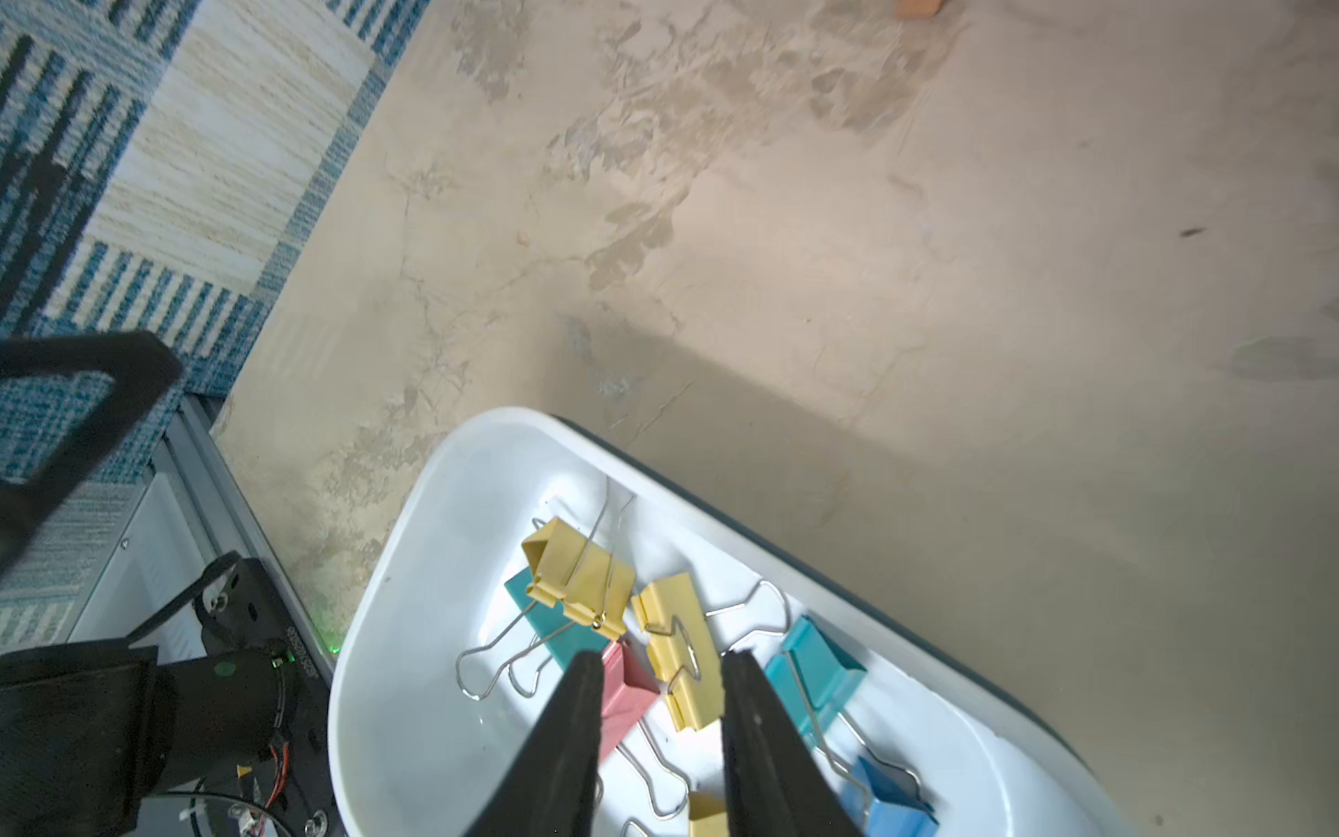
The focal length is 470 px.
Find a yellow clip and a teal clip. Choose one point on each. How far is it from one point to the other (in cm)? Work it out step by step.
Yellow clip: pixel (667, 608), depth ≈ 19.1 cm
Teal clip: pixel (830, 669), depth ≈ 16.0 cm
Offset in the image plane ≈ 5.6 cm
Depth offset = 19.1 - 16.0 = 3.1 cm
Straight-line distance = √(offset in the image plane² + depth offset²) = √(5.6² + 3.1²) = 6.4 cm
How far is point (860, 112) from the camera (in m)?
0.227
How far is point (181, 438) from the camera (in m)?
0.456
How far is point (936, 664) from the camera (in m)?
0.111
